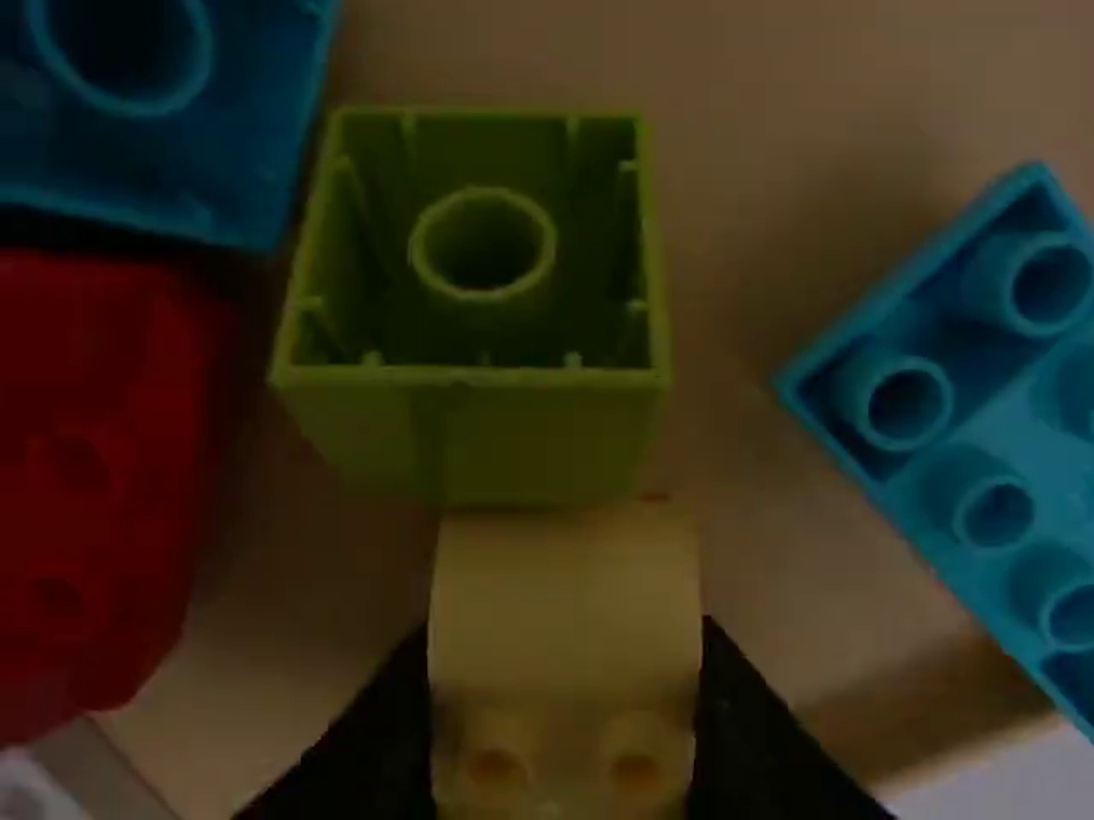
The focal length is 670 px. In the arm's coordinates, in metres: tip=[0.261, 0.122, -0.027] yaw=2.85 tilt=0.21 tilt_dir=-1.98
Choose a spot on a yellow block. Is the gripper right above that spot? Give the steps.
Yellow block: pixel (564, 598)
Going straight down, the gripper lands at: (565, 658)
Gap right in the picture ≈ -0.001 m
Gap up in the picture ≈ 0.020 m
Picture right, in the arm's axes = (cos(yaw), sin(yaw)) = (cos(2.85), sin(2.85)) = (-0.958, 0.287)
Picture up, in the arm's axes = (-sin(yaw), cos(yaw)) = (-0.287, -0.958)
Move = gap right × picture right + gap up × picture up = -0.001 × (-0.958, 0.287) + 0.020 × (-0.287, -0.958) = (-0.005, -0.019) m
New position = tip + move = (0.261, 0.122) + (-0.005, -0.019) = (0.256, 0.103) m
Length of the move = √((-0.005)² + (-0.019)²) = 0.01965 m
Lined up (within 0.02 m)? 0.01965 < 0.02, so yes
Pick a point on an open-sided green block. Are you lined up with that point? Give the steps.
Open-sided green block: pixel (470, 412)
Going straight down, the gripper lands at: (565, 658)
Gap right in the picture ≈ -0.009 m
Gap up in the picture ≈ 0.044 m
Picture right, in the arm's axes = (cos(yaw), sin(yaw)) = (cos(2.85), sin(2.85)) = (-0.958, 0.287)
Picture up, in the arm's axes = (-sin(yaw), cos(yaw)) = (-0.287, -0.958)
Move = gap right × picture right + gap up × picture up = -0.009 × (-0.958, 0.287) + 0.044 × (-0.287, -0.958) = (-0.004, -0.045) m
New position = tip + move = (0.261, 0.122) + (-0.004, -0.045) = (0.257, 0.077) m
Length of the move = √((-0.004)² + (-0.045)²) = 0.045 m
Lined up (within 0.02 m)? 0.045 ≥ 0.02, so no
